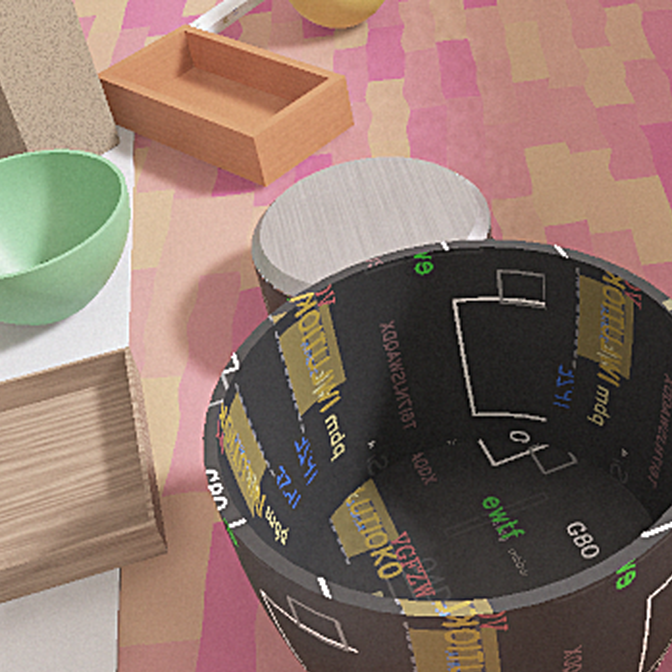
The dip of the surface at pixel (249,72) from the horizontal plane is 90 degrees.
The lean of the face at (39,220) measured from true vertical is 35 degrees.
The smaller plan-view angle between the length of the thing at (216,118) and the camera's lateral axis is 43 degrees.
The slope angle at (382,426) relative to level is 80 degrees.
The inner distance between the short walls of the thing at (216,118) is 96 millimeters.
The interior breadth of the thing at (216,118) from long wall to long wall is 46 millimeters.
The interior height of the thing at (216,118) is 20 millimeters.
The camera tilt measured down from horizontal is 40 degrees.
